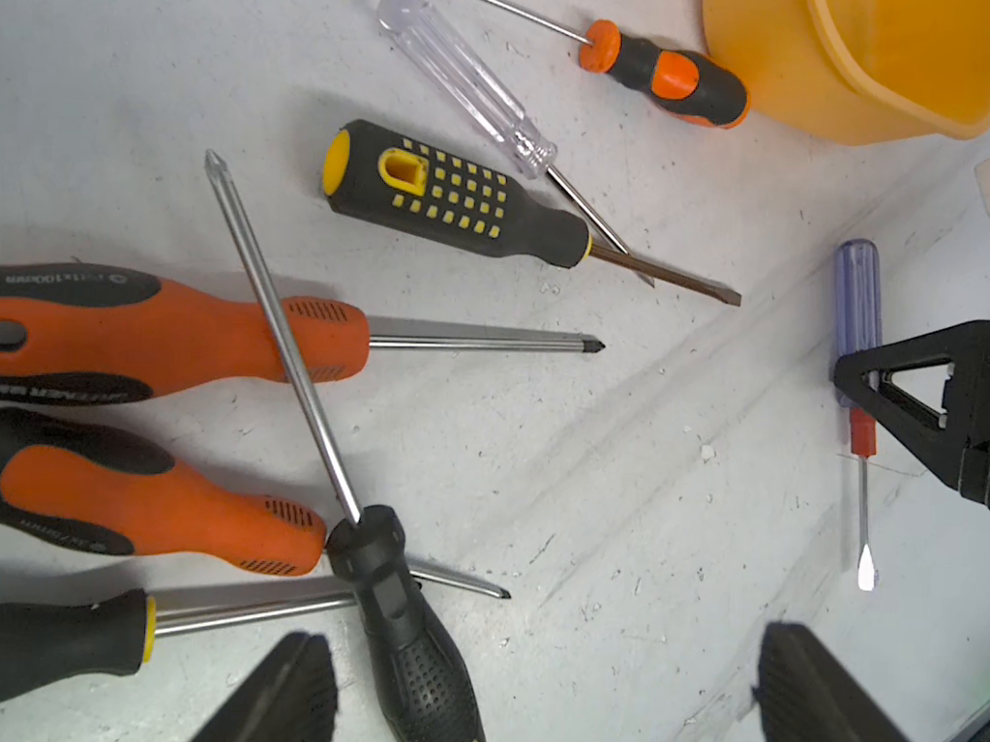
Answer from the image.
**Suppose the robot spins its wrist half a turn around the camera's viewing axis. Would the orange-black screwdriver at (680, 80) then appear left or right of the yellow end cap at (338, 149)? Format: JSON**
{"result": "left"}

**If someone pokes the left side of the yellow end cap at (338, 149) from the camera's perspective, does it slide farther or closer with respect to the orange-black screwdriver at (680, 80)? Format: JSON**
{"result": "closer"}

